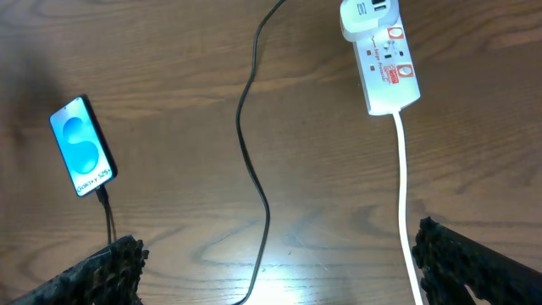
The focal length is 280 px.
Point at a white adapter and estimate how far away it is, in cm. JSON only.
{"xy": [371, 22], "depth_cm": 33.6}
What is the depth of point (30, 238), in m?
0.451
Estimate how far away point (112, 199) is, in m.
0.431
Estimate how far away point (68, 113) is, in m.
0.457
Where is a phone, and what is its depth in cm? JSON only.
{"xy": [91, 166], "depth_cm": 43.5}
